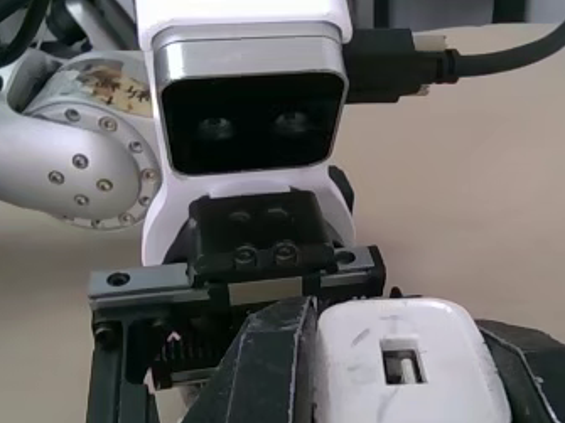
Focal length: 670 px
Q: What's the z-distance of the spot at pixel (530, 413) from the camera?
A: About 68 mm.
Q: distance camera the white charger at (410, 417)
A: Maybe 71 mm.
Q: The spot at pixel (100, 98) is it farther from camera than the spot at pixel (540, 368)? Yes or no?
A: Yes.
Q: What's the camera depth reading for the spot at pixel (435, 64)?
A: It's 171 mm away.
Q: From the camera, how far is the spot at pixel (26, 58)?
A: 258 mm, roughly.
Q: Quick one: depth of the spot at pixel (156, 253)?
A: Close to 203 mm.
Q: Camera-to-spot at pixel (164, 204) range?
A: Depth: 194 mm.
